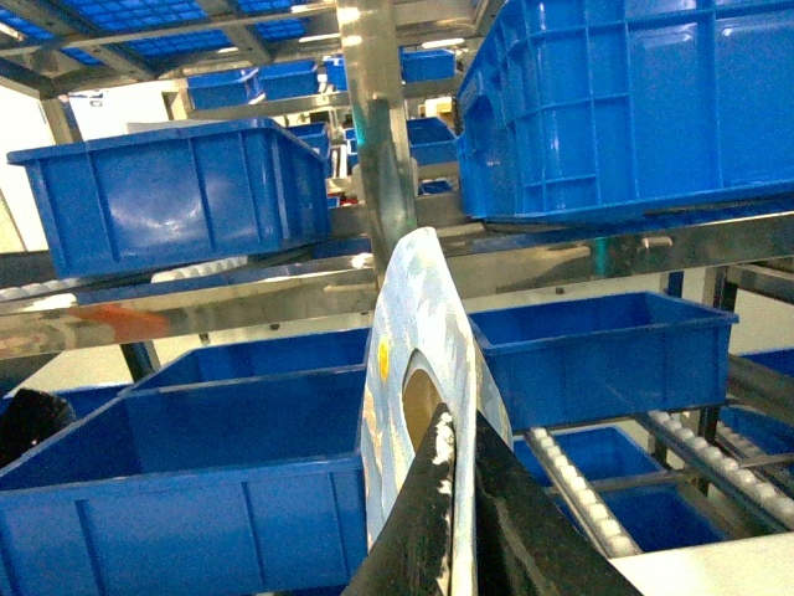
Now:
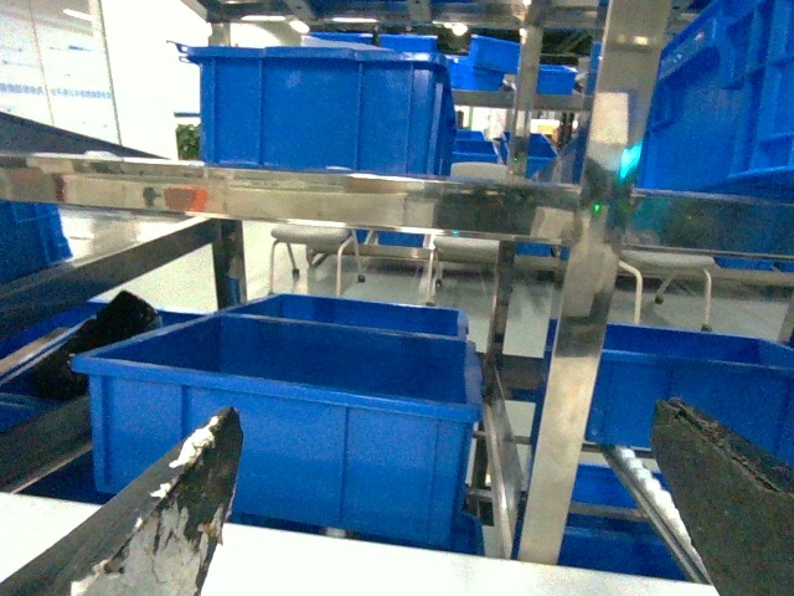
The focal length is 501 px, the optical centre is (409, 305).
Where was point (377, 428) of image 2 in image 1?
[277, 493]
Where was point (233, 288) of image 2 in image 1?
[141, 354]
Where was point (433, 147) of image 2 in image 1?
[282, 203]
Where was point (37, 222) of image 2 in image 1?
out of view
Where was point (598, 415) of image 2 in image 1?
[510, 403]
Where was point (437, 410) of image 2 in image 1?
[325, 465]
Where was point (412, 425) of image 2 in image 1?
[308, 482]
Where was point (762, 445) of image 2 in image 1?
[655, 395]
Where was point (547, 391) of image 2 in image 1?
hidden
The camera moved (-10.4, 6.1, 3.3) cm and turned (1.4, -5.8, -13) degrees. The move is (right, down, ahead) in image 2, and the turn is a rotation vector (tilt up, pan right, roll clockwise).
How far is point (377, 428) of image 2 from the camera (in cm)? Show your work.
Match in image 1: (277, 493)
Lens distortion: small
Without the rotation = (277, 493) rotated by (-1.4, 5.8, 13) degrees = (289, 474)
Shift in x = 289 - 377 = -88 px
Pixels from centre = 289 - 409 = -120 px
Depth = (focal length · move right - pixels from centre · move ahead) / shift = (501 · (-10.4) - (-120) · 3.3) / (-88) = (-5210.4 - (-396)) / (-88) = -4814.4 / (-88) = 54.7 cm
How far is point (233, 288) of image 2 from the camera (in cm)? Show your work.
Match in image 1: (141, 354)
Lens distortion: small
Without the rotation = (141, 354) rotated by (-1.4, 5.8, 13) degrees = (197, 310)
Shift in x = 197 - 233 = -36 px
Pixels from centre = 197 - 409 = -212 px
Depth = (focal length · move right - pixels from centre · move ahead) / shift = (501 · (-10.4) - (-212) · 3.3) / (-36) = (-5210.4 - (-699.6)) / (-36) = -4510.8 / (-36) = 125.3 cm
